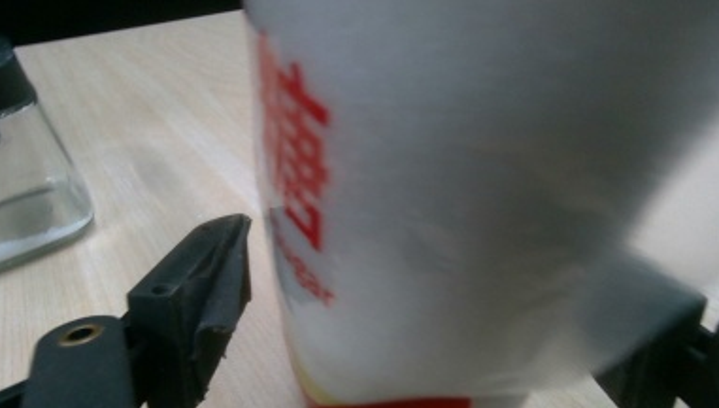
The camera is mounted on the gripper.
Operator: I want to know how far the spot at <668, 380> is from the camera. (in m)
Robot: about 0.068 metres
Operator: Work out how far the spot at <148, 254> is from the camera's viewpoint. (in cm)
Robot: about 19.2 centimetres
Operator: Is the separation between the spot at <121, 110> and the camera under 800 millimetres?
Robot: yes
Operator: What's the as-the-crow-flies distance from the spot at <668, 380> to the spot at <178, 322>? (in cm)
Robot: about 8.1 centimetres
